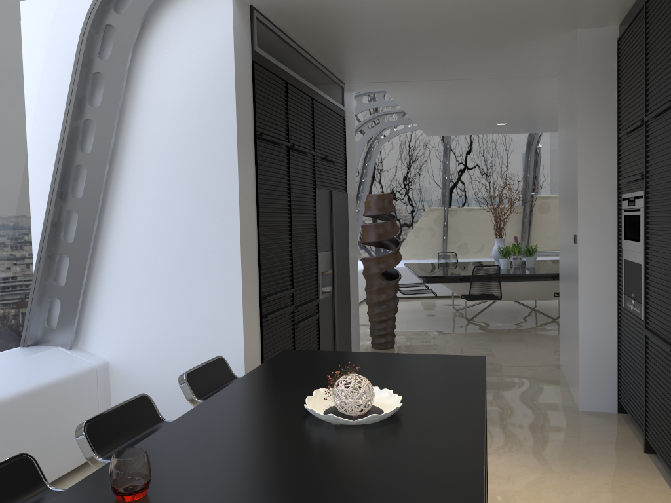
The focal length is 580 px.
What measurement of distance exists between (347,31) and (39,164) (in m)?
2.30

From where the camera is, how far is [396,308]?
22.5 feet

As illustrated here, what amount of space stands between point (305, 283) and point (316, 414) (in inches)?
111

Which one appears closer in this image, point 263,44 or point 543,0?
point 543,0

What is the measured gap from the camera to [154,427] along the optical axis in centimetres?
221

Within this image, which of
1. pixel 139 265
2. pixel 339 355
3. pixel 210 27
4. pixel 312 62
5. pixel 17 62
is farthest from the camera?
pixel 312 62

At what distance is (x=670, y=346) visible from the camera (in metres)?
3.09

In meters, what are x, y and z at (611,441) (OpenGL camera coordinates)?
(1.84, -1.27, -3.88)

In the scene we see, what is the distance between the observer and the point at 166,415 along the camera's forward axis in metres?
3.74

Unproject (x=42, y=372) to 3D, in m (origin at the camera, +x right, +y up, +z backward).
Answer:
(-1.72, -0.71, -3.41)

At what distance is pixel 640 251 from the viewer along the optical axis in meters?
3.67

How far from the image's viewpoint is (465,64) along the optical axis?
5252mm

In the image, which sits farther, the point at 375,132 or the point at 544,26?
the point at 375,132

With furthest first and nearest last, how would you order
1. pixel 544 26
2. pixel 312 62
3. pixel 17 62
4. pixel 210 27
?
pixel 312 62, pixel 544 26, pixel 210 27, pixel 17 62

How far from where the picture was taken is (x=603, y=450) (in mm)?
3730

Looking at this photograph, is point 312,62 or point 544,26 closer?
point 544,26

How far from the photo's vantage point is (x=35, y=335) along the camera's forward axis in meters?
3.88

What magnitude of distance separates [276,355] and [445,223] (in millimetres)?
8705

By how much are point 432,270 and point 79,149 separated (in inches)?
228

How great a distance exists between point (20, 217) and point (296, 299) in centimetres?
195

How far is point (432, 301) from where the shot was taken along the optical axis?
10741mm

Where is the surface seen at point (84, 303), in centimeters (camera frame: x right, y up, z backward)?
(-167, -35, -386)

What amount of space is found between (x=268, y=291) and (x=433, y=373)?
1734 mm
